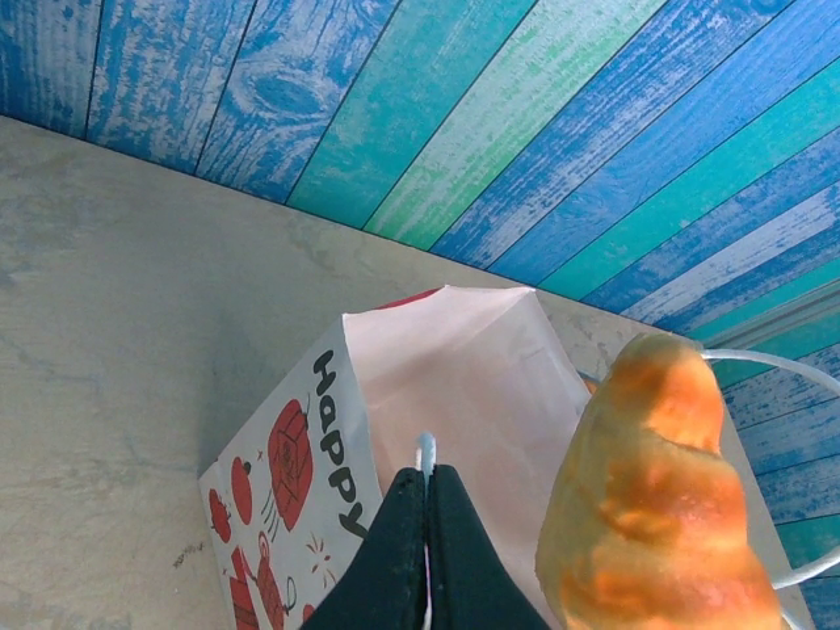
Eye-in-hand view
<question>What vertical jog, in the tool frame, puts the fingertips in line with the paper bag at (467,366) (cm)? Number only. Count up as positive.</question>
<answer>-8.8</answer>
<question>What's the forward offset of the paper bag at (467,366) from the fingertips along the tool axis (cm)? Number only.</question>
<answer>18.0</answer>
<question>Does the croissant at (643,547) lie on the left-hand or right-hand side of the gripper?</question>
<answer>right</answer>
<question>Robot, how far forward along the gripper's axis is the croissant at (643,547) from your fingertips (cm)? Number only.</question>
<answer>2.1</answer>
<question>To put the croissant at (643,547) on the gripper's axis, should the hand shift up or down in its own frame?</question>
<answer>down</answer>
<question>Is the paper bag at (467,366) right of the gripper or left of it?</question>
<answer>right</answer>
